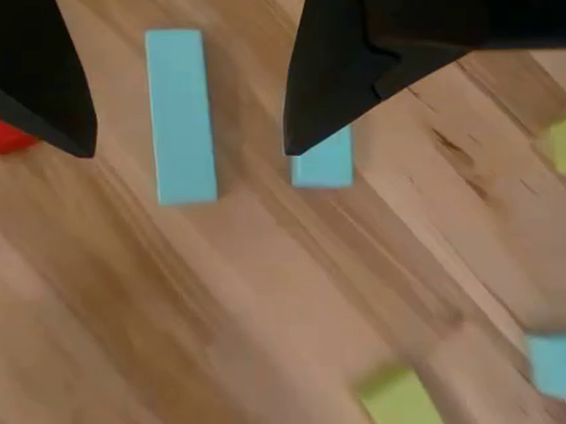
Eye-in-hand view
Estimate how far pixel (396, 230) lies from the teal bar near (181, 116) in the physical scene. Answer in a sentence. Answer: That's roughly 132mm.
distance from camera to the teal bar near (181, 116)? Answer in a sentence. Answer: I'd estimate 215mm.
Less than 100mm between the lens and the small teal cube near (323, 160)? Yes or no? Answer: no
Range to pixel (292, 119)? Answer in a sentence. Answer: I'd estimate 95mm.
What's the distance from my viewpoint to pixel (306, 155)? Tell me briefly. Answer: Roughly 227mm.
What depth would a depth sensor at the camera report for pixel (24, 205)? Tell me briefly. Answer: 207mm from the camera.
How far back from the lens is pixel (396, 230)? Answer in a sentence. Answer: It's about 248mm away.
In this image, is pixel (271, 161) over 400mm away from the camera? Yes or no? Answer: no
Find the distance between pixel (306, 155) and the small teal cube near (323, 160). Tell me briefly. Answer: About 9mm, straight-line.
